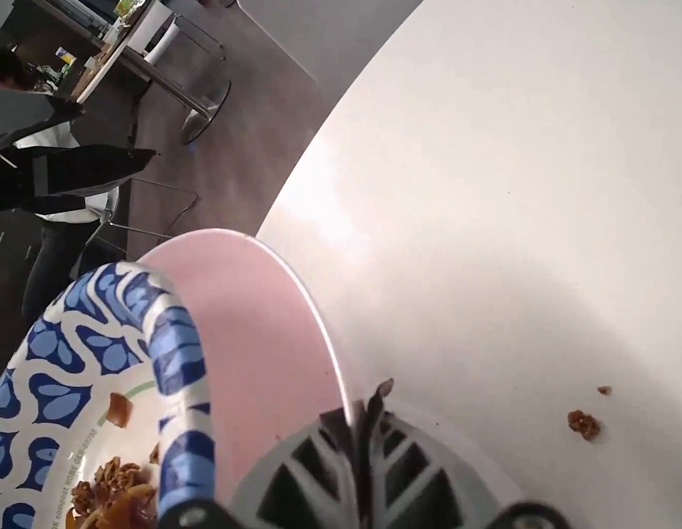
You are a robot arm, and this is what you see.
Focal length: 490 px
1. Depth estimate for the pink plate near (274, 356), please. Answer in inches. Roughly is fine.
approx. 6 inches
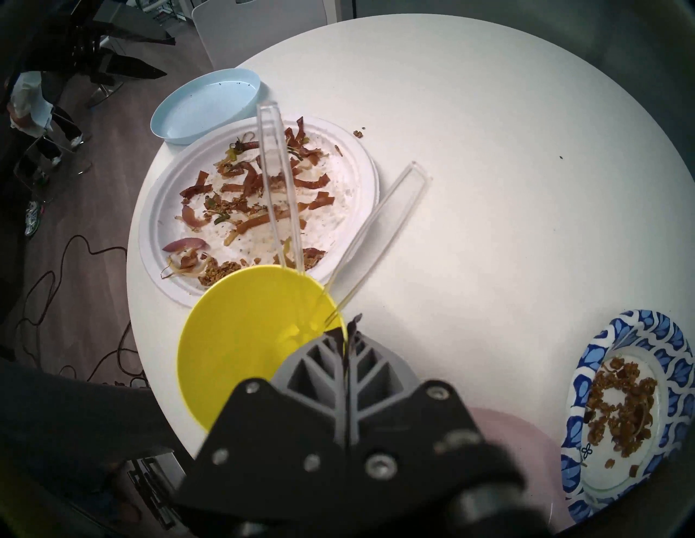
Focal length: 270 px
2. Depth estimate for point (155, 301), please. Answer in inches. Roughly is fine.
approx. 10 inches
